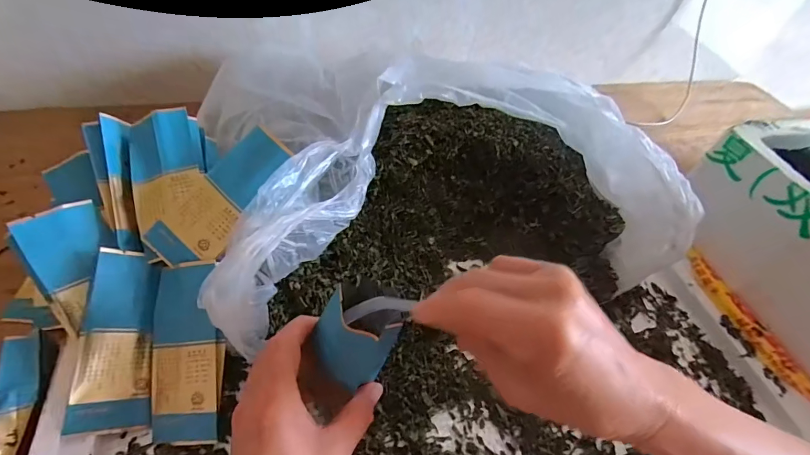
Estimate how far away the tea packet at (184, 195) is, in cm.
32.7
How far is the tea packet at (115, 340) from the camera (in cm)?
29.2
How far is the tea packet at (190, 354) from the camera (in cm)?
29.6
